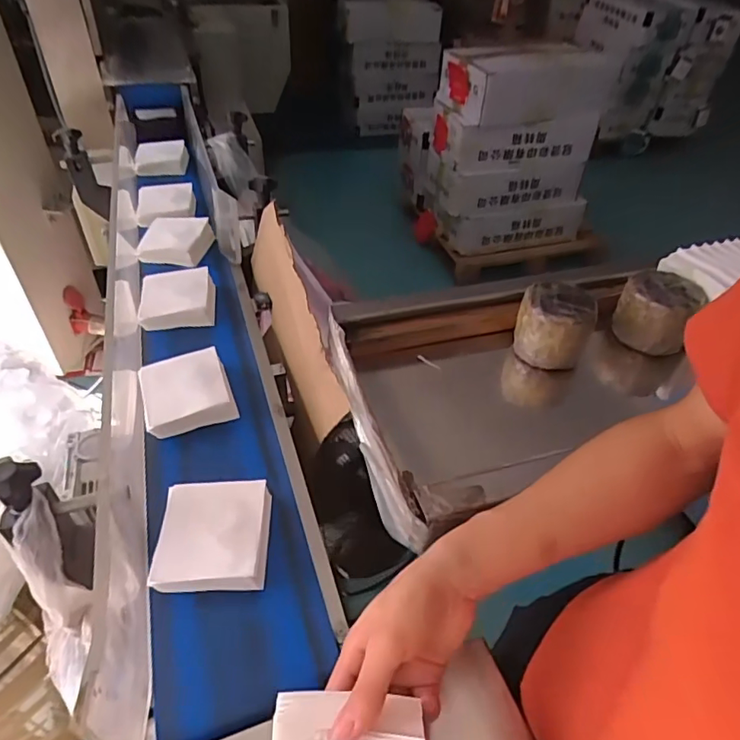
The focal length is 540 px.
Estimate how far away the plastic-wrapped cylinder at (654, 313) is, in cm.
68.8
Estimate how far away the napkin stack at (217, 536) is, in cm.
48.8
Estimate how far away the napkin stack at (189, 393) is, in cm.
61.3
